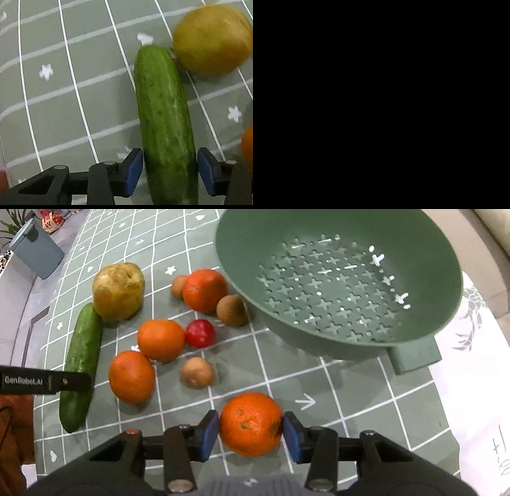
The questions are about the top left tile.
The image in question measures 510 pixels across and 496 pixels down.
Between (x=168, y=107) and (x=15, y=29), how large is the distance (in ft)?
0.623

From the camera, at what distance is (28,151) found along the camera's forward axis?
7.34 inches

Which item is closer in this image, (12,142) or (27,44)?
(12,142)

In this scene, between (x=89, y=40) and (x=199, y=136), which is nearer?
(x=199, y=136)

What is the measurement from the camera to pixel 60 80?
0.203 metres

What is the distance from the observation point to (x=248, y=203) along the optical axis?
0.205ft

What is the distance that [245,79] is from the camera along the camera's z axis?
7.60 inches

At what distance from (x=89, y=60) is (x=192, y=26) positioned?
9.8 cm

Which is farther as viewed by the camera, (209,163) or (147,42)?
(147,42)

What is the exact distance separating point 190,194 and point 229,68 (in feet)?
0.327

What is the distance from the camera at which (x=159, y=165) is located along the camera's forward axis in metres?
0.139

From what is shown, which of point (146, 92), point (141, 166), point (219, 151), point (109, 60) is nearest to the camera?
point (141, 166)

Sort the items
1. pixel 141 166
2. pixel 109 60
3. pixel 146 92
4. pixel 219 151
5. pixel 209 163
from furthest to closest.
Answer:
pixel 109 60, pixel 219 151, pixel 146 92, pixel 141 166, pixel 209 163

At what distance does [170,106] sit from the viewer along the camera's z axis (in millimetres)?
147

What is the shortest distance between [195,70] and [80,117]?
0.104 metres

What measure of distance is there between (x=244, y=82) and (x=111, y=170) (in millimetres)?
153

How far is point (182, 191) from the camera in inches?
5.19

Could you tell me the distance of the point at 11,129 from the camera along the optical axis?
0.193 meters

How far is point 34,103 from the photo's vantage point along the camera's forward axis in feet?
0.650

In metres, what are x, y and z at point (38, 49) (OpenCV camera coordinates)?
(-0.090, -0.052, 0.213)

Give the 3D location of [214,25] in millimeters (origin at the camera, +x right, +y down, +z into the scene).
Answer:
(62, -56, 147)

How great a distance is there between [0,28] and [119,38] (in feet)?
0.482

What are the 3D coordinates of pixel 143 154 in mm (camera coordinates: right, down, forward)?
(11, 35, 150)
